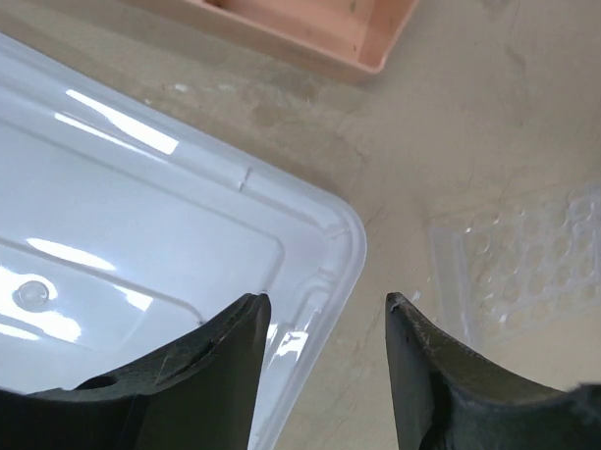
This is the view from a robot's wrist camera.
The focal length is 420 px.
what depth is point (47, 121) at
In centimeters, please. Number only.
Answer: 20.8
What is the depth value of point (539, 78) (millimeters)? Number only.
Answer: 256
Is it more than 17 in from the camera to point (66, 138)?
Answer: No.
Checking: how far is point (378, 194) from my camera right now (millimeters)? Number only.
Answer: 250
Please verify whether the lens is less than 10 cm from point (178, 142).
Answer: No.
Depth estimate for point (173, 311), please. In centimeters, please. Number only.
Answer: 23.7
